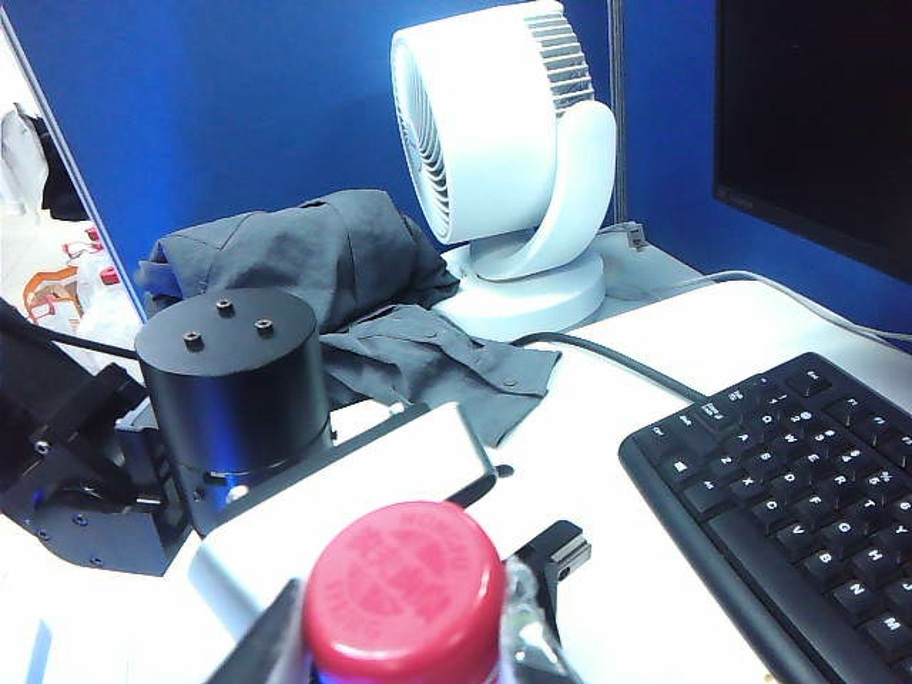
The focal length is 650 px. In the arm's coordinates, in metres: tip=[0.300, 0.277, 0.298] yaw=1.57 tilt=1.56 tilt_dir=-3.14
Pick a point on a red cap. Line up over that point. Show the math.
Red cap: pixel (406, 584)
Spot straight below the gripper: (403, 592)
Offset right in the picture ≈ 0.002 m
Offset up in the picture ≈ -0.003 m
Picture right, in the arm's axes = (cos(yaw), sin(yaw)) = (cos(1.57), sin(1.57)) = (0.001, 1.000)
Picture up, in the arm's axes = (-sin(yaw), cos(yaw)) = (-1.000, 0.001)
Move = offset right × picture right + offset up × picture up = 0.002 × (0.001, 1.000) + (-0.003) × (-1.000, 0.001) = (0.003, 0.002) m
Goal = tip + move = (0.300, 0.277) + (0.003, 0.002) = (0.303, 0.279) m
Length of the move = √(0.003² + 0.002²) = 0.004 m
Lined up before moving (within 0.02 m)? 0.004 < 0.02, so yes
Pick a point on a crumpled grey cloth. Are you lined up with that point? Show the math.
Crumpled grey cloth: pixel (329, 272)
Spot straight below the gripper: (403, 592)
Offset right in the picture ≈ -0.125 m
Offset up in the picture ≈ 0.403 m
Picture right, in the arm's axes = (cos(yaw), sin(yaw)) = (cos(1.57), sin(1.57)) = (0.001, 1.000)
Picture up, in the arm's axes = (-sin(yaw), cos(yaw)) = (-1.000, 0.001)
Move = offset right × picture right + offset up × picture up = -0.125 × (0.001, 1.000) + 0.403 × (-1.000, 0.001) = (-0.403, -0.125) m
Goal = tip + move = (0.300, 0.277) + (-0.403, -0.125) = (-0.103, 0.152) m
Length of the move = √((-0.403)² + (-0.125)²) = 0.422 m
Lined up (within 0.02 m)? 0.422 ≥ 0.02, so no
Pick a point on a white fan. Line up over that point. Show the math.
White fan: pixel (499, 158)
Spot straight below the gripper: (403, 592)
Offset right in the picture ≈ 0.018 m
Offset up in the picture ≈ 0.444 m
Picture right, in the arm's axes = (cos(yaw), sin(yaw)) = (cos(1.57), sin(1.57)) = (0.001, 1.000)
Picture up, in the arm's axes = (-sin(yaw), cos(yaw)) = (-1.000, 0.001)
Move = offset right × picture right + offset up × picture up = 0.018 × (0.001, 1.000) + 0.444 × (-1.000, 0.001) = (-0.444, 0.018) m
Goal = tip + move = (0.300, 0.277) + (-0.444, 0.018) = (-0.144, 0.295) m
Length of the move = √((-0.444)² + 0.018²) = 0.444 m
Lined up before moving (within 0.02 m)? 0.444 ≥ 0.02, so no
